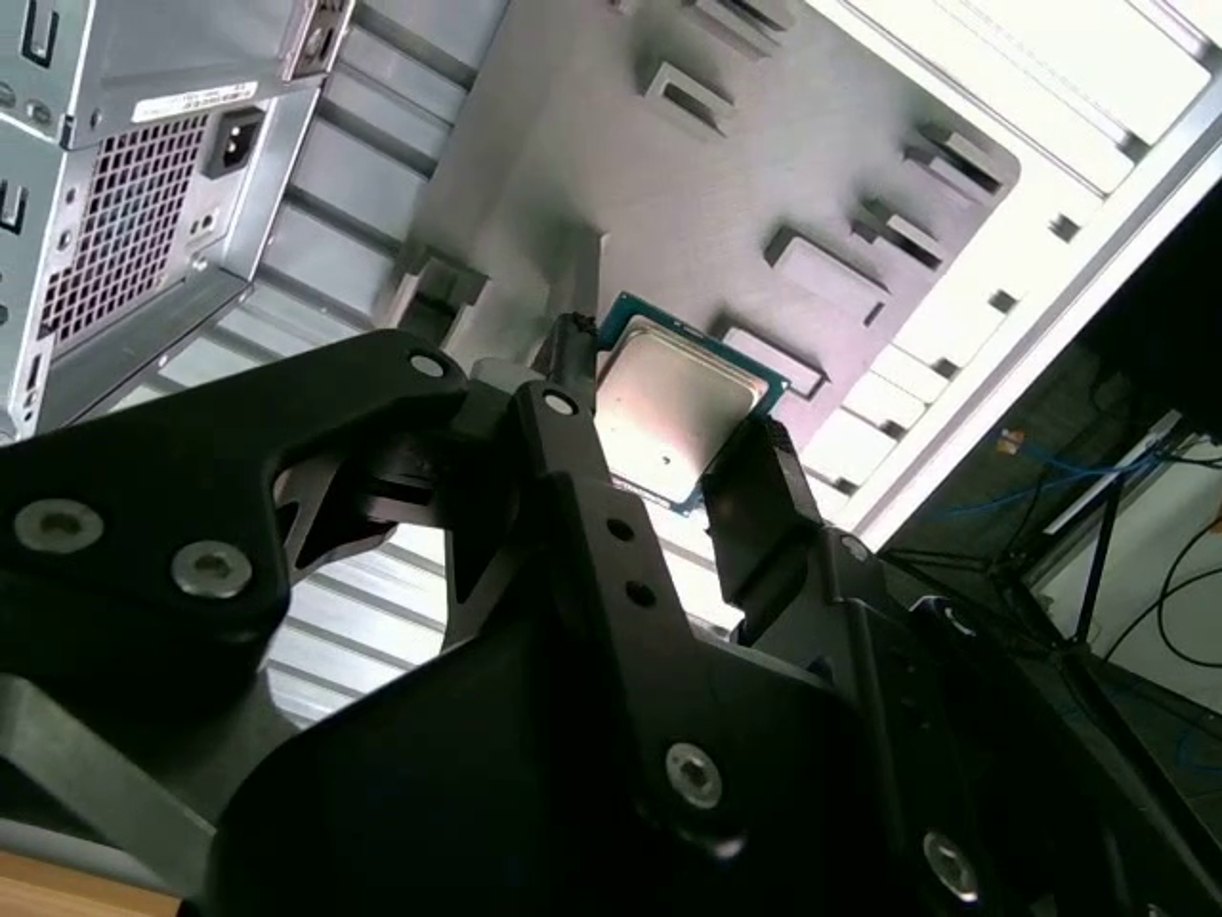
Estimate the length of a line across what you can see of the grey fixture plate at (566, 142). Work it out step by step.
Physical size ≈ 21.5 cm
Edge pixels: (450, 141), (952, 259)
Size in the image = √((952 − 450)² + (259 − 141)²) = 516 px
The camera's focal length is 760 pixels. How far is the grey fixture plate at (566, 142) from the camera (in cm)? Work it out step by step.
Distance = focal length × physical size / size in the image = 760 × 21.5 / 516 = 31.7 cm
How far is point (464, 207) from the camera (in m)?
0.33
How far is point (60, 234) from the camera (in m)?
0.17
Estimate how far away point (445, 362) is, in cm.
11.3
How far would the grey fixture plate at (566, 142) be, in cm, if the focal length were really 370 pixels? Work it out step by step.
Distance = focal length × physical size / size in the image = 370 × 21.5 / 516 = 15.4 cm
